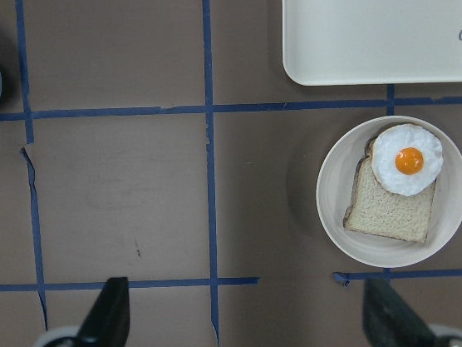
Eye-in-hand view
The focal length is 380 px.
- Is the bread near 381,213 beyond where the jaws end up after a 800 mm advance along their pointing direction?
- no
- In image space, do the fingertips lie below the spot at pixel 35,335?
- No.
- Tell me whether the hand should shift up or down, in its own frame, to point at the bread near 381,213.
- Go down.
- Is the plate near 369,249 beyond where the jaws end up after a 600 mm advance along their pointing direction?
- no
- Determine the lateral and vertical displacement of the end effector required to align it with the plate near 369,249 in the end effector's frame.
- You'd move 200 mm to the right and 117 mm down.
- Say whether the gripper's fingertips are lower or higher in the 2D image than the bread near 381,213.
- In the 2D image, the gripper's fingertips appear lower than the bread near 381,213.
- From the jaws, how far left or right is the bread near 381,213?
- Just about 211 mm to the right.
